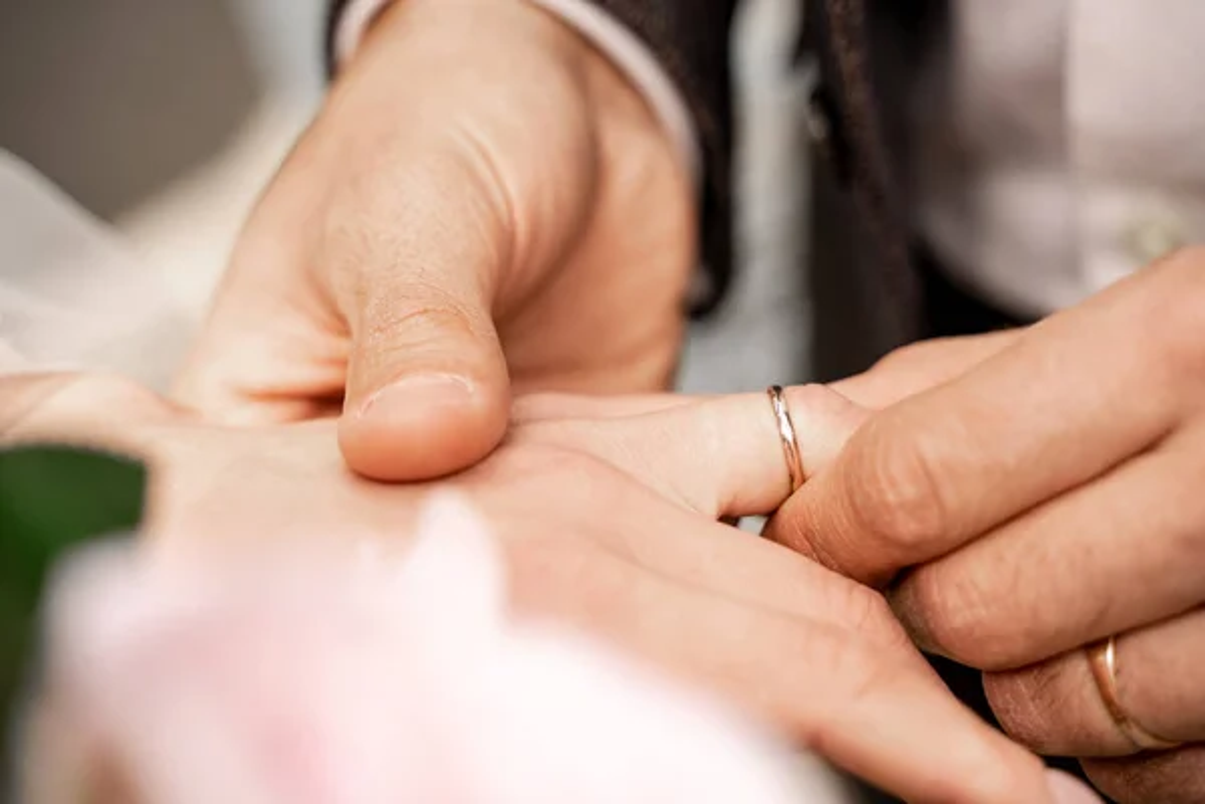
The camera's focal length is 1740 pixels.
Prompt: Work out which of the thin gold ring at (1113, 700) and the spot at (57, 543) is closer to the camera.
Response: Weighing the thin gold ring at (1113, 700) against the spot at (57, 543) for camera distance, the nearer is the spot at (57, 543).

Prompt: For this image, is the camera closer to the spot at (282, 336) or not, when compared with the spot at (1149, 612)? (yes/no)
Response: No

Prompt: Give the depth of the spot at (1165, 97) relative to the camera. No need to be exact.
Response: The spot at (1165, 97) appears at a camera distance of 355 mm.

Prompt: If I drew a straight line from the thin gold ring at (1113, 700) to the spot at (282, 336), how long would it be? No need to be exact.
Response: A straight line from the thin gold ring at (1113, 700) to the spot at (282, 336) would be 165 mm long.

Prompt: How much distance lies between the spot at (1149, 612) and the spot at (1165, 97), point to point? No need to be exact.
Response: The segment joining the spot at (1149, 612) and the spot at (1165, 97) has a length of 128 mm.

